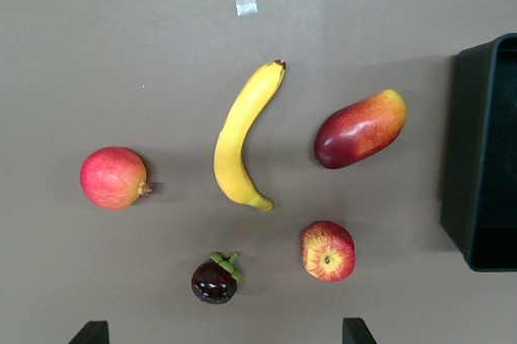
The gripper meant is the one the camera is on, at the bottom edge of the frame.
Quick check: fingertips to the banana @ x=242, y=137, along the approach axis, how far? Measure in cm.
32.1 cm
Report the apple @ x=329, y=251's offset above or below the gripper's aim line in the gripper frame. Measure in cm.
down: 5.5 cm
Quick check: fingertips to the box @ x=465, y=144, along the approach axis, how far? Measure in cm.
28.5 cm
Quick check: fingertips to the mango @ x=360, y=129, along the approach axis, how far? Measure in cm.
29.2 cm
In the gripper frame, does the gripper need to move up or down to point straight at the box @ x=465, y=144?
up
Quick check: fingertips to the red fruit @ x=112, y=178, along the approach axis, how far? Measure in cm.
30.1 cm
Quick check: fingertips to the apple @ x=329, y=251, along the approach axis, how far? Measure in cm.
31.7 cm
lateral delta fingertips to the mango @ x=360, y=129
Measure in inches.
right: 5.1 in
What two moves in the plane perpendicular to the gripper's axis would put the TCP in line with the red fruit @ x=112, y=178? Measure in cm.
left: 15.4 cm; up: 3.7 cm
